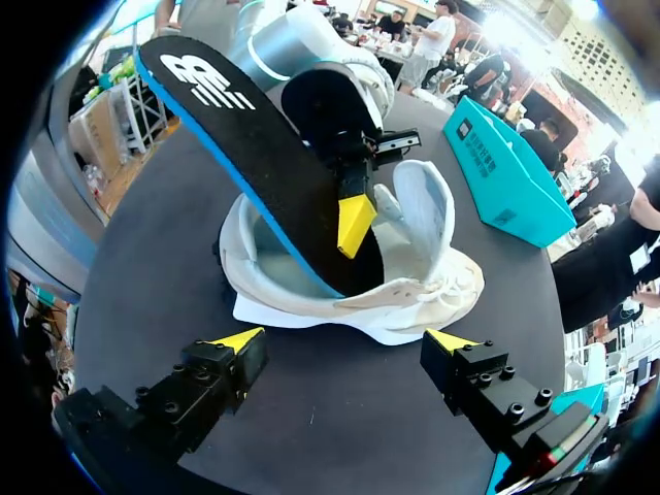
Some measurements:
The distance from the surface at (372, 407) to the insole located at (264, 155) is 23.6 centimeters.
How much farther the surface at (350, 368) is than the insole located at (264, 155) from the camera: 10.8 centimeters.
The real-world distance between the surface at (442, 329) and the surface at (186, 361) is approximately 26.6 centimeters.
From where the picture was taken, the surface at (372, 407) is about 18.3 centimeters away.
